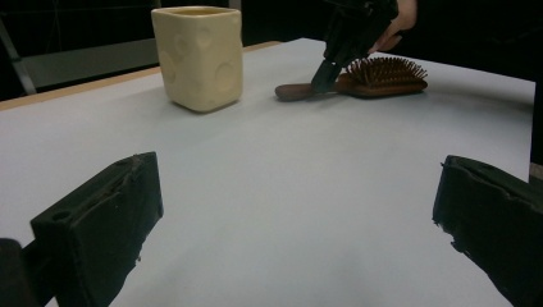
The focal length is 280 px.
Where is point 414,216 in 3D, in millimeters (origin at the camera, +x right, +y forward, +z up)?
(108, 209, -48)

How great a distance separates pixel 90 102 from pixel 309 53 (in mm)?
435

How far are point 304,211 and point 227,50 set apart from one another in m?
0.21

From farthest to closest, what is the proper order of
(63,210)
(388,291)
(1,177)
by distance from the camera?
(1,177) > (388,291) > (63,210)

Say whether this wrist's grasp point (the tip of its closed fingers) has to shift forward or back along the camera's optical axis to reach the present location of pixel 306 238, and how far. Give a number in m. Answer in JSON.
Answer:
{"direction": "forward", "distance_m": 0.075}

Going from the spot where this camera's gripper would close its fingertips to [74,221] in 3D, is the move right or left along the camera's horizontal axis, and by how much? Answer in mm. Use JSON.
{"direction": "left", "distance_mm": 51}

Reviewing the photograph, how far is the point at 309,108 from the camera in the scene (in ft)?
1.21

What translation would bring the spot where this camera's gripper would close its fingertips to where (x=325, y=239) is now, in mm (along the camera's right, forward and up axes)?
(27, 75, -51)

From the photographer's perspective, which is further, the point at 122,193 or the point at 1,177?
the point at 1,177

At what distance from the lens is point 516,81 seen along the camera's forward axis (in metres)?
0.49

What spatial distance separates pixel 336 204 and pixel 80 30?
175.3cm

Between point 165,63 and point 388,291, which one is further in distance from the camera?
point 165,63

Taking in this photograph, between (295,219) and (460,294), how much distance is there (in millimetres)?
107

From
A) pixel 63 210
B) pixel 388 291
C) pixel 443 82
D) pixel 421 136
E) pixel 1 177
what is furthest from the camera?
pixel 443 82

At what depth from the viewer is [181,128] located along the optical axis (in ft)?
1.02

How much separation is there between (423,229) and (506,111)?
300mm

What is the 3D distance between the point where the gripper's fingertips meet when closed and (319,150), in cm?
17.4

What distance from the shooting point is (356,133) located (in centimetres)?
31.4

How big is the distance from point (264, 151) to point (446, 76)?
42.0cm

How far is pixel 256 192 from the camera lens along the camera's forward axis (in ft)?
0.74

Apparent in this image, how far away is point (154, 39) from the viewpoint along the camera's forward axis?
5.638 feet

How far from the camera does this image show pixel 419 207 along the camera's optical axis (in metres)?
0.22

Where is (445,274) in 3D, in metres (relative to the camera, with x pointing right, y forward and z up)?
(0.106, 0.169, -0.074)

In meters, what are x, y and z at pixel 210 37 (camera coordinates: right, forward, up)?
(-0.065, 0.298, 0.125)

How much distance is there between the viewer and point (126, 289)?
15.5cm

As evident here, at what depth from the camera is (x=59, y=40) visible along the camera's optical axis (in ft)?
4.59

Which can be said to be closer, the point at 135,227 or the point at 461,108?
the point at 135,227
